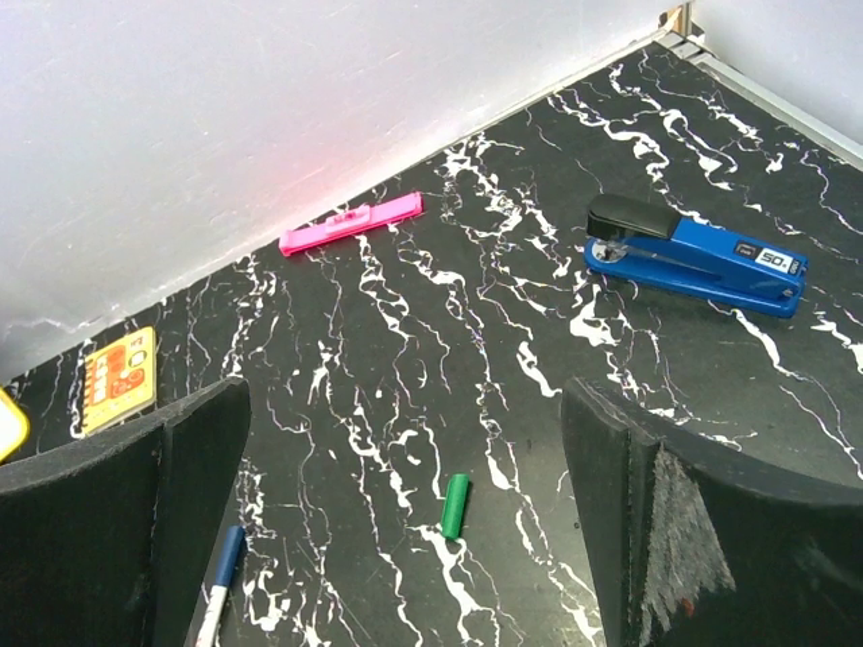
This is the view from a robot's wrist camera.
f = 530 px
**Question:** With respect to the gripper, is the blue-capped pen seen at (217, 599) located on the left or on the right?
**Answer:** Relative to the gripper, the blue-capped pen seen at (217, 599) is on the left.

**Question:** Quick check: fingertips to the blue-capped pen seen at (217, 599), along the approach axis, how far? (in millimeters)
**Answer:** In the gripper's forward direction, the gap from the tips to the blue-capped pen seen at (217, 599) measures 9 millimetres.

